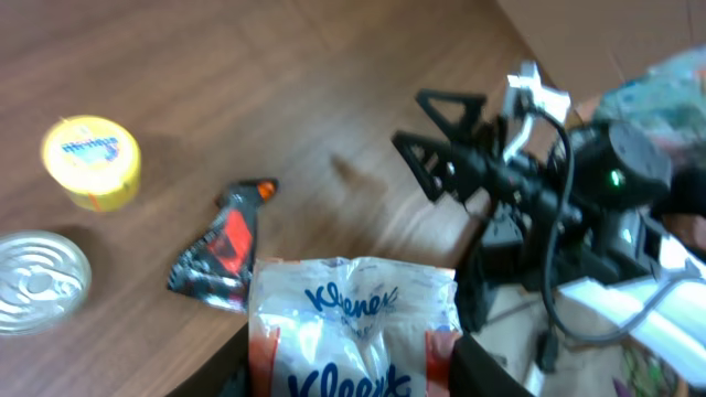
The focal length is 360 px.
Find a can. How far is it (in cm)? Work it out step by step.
Location: (45, 269)
Edge pixels: (45, 232), (45, 328)
Size in the image = 328 - 232 = 96 px
True size ≈ 7.2 cm
Depth = focal length · true size / size in the image = 360 · 7.2 / 96 = 27.0 cm
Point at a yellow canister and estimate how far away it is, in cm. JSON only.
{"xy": [89, 148], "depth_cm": 25.1}
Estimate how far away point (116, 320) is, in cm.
31.0
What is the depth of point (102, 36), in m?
0.359
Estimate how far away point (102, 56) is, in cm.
35.4
